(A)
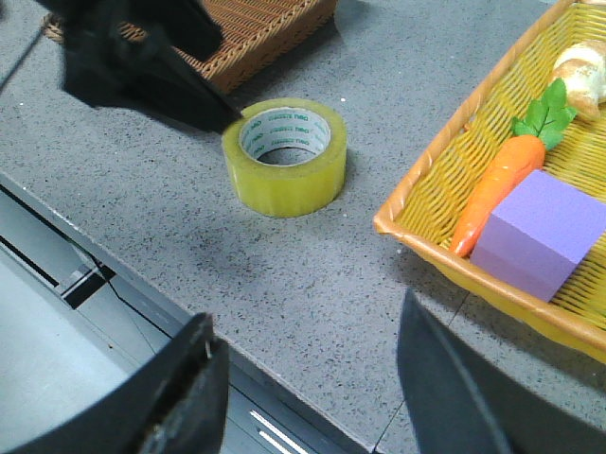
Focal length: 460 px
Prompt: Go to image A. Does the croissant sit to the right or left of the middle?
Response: right

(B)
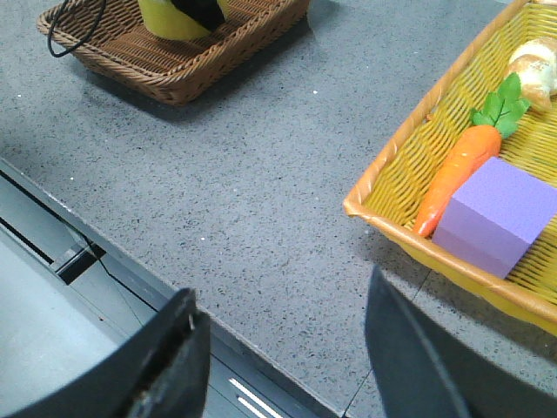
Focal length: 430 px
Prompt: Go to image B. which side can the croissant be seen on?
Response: right

